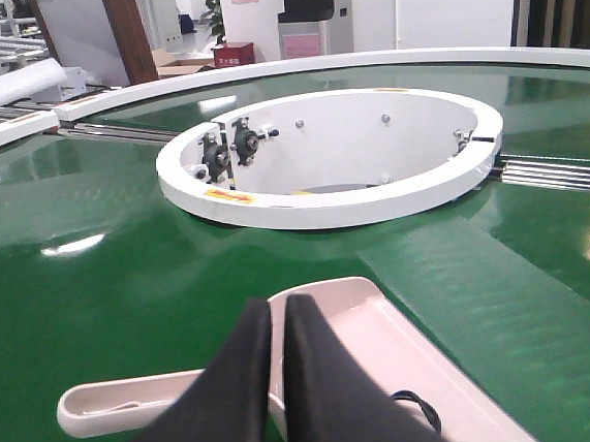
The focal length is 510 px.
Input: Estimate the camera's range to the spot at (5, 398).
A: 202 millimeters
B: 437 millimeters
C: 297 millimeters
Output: B
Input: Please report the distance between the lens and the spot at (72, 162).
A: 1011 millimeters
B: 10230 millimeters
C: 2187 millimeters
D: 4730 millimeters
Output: A
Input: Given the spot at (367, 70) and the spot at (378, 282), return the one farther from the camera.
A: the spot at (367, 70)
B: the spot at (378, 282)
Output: A
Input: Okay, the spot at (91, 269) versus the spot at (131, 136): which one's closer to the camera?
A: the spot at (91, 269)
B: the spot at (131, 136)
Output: A
